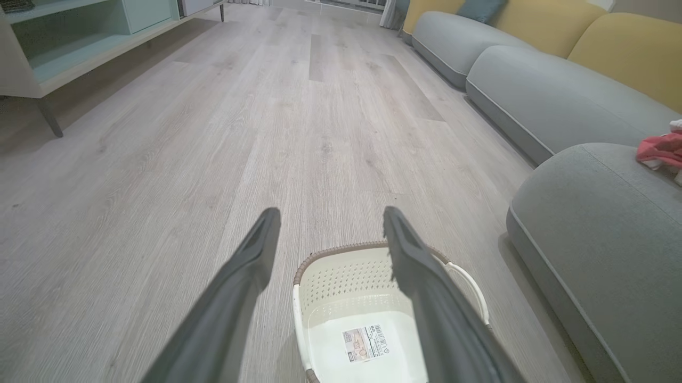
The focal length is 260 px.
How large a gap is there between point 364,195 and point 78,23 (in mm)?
1376

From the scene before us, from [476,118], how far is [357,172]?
3.356 ft

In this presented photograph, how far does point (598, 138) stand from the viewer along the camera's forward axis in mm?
874

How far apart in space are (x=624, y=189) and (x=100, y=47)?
1.60 metres

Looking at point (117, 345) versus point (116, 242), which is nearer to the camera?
point (117, 345)

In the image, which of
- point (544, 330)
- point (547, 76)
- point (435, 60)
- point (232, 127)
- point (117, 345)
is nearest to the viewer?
point (117, 345)

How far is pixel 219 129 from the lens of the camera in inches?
38.98

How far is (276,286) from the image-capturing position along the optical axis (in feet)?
1.84

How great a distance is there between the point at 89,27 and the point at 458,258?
1647mm

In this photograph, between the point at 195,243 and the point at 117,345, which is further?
the point at 195,243

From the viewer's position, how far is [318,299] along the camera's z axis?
1.681 feet

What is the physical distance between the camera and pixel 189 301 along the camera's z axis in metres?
0.51

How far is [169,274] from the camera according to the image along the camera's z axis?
54.7 centimetres

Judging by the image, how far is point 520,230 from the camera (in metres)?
0.66

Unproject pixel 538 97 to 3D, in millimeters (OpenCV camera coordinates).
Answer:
(906, -390, 1146)

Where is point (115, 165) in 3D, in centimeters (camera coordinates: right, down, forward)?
(-66.7, -5.2, 76.1)

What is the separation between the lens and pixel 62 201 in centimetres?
63.3

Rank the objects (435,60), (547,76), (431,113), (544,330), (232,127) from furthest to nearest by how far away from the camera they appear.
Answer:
1. (435,60)
2. (431,113)
3. (547,76)
4. (232,127)
5. (544,330)

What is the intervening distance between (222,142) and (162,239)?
428 mm

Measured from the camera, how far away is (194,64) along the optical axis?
4.773 ft

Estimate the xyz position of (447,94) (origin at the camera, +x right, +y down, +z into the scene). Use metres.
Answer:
(0.751, -0.612, 1.780)

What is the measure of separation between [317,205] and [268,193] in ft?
0.49

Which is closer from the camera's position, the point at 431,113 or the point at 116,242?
the point at 116,242
